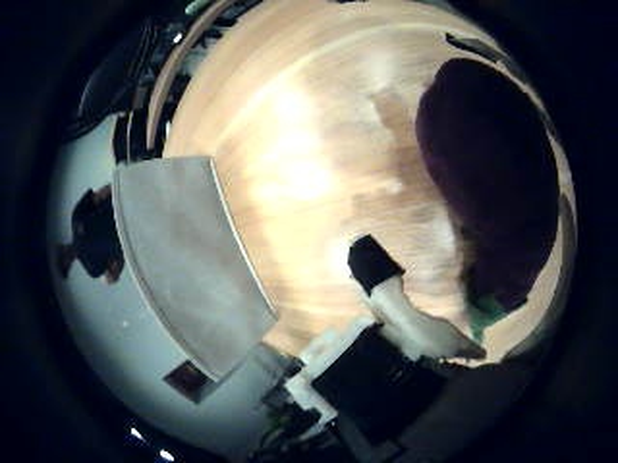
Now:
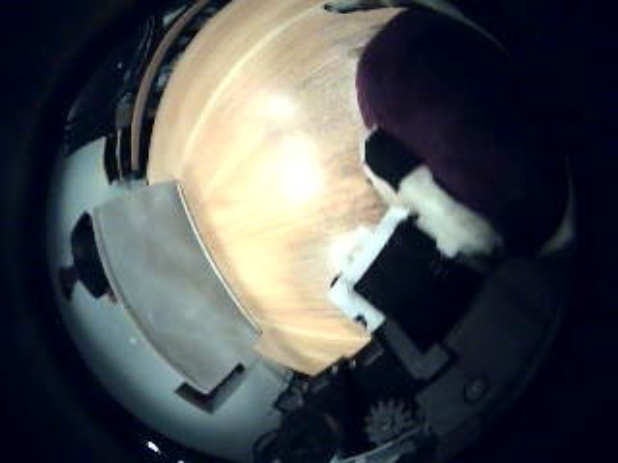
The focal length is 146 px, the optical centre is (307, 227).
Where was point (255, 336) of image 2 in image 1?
[272, 321]
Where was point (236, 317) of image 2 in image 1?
[256, 299]
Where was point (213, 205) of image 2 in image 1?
[251, 184]
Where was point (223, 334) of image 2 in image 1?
[240, 316]
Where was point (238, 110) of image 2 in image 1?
[301, 99]
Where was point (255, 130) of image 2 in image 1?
[319, 118]
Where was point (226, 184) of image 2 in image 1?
[277, 162]
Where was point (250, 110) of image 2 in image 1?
[314, 101]
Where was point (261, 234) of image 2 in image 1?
[308, 210]
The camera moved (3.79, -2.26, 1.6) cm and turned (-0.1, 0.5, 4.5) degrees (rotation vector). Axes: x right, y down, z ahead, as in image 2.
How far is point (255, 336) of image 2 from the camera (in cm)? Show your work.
Same point in image 1: (272, 321)
Lens distortion: too large to triangulate
Depth ~ 21.5 cm
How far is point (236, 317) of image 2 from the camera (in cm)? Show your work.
Same point in image 1: (256, 299)
Lens distortion: too large to triangulate
Depth ~ 20.2 cm
